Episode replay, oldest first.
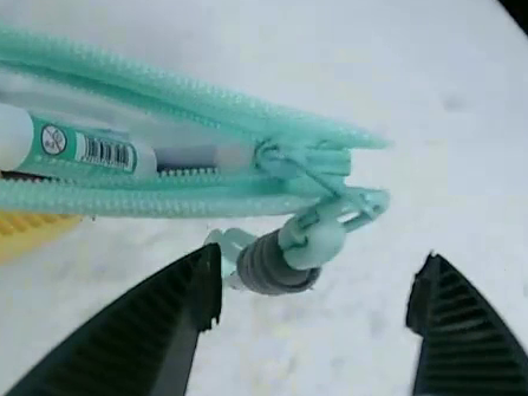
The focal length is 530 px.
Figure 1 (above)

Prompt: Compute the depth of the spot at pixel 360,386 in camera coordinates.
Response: Roughly 30.5 centimeters.

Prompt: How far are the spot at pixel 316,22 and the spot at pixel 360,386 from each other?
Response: I get 23.5 centimeters.

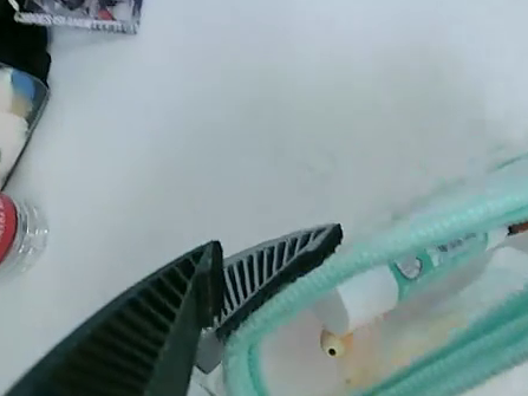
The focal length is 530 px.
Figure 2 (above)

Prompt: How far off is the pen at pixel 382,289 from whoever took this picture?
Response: It's about 17.2 centimeters away.

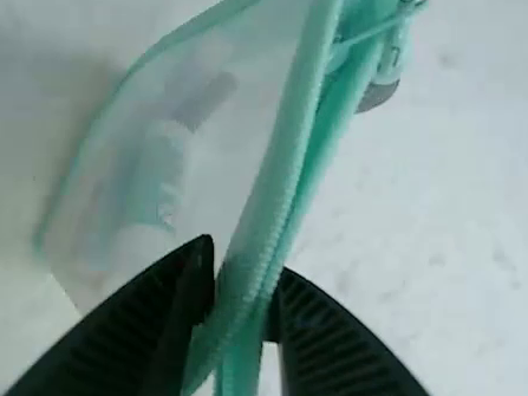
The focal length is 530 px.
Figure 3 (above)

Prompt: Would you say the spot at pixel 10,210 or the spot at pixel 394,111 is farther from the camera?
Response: The spot at pixel 394,111 is further.

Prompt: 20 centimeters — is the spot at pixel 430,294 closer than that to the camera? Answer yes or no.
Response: no

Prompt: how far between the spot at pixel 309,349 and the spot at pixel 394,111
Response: Roughly 26.4 centimeters.

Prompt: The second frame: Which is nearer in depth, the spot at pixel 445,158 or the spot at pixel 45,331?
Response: That's the spot at pixel 445,158.

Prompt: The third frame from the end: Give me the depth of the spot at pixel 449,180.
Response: The camera is 36.0 centimeters from the spot at pixel 449,180.

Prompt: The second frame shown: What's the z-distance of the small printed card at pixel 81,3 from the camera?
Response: Depth: 42.8 centimeters.

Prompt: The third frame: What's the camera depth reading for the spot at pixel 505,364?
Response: 34.9 centimeters, roughly.

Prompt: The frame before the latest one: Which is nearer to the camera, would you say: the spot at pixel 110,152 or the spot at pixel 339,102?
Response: The spot at pixel 339,102 is closer to the camera.

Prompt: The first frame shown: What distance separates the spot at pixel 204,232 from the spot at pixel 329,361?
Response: Somewhere around 10.1 centimeters.

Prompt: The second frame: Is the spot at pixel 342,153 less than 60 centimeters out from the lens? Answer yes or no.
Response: yes

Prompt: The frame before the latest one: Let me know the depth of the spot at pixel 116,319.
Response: Roughly 10.6 centimeters.

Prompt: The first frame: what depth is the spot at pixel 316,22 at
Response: 36.4 centimeters.

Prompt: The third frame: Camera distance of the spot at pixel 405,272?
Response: Approximately 33.5 centimeters.

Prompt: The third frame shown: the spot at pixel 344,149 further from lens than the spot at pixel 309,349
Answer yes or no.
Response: yes

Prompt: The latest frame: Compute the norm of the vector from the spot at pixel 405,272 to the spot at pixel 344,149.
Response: About 8.5 centimeters.

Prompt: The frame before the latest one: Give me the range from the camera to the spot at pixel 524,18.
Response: Depth: 30.5 centimeters.

